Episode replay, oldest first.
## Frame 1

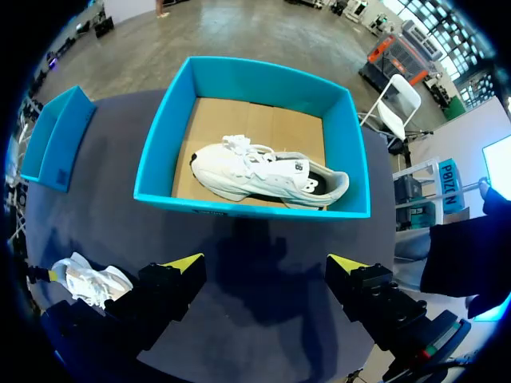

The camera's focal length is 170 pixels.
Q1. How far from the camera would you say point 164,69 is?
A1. About 114.5 cm.

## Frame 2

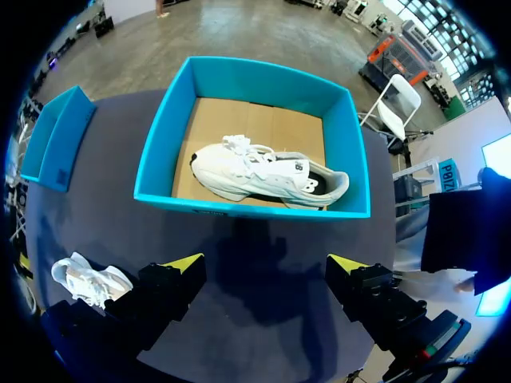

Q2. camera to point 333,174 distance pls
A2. About 29.3 cm.

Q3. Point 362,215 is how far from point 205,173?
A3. About 28.0 cm.

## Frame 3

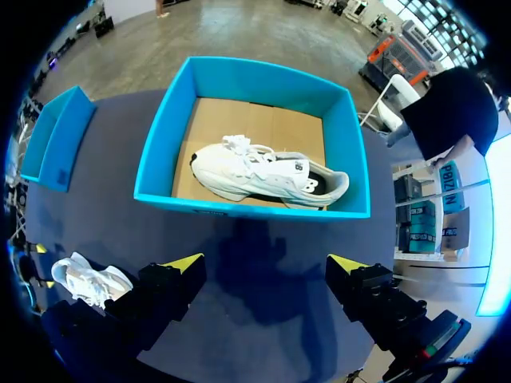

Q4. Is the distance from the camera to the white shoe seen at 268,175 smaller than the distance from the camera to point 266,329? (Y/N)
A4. Y.

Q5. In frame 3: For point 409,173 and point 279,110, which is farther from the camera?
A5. Point 409,173.

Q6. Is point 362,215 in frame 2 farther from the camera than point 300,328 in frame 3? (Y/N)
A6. N.

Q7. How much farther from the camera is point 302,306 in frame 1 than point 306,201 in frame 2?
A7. 4.9 cm.

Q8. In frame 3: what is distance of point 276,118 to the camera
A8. About 40.0 cm.

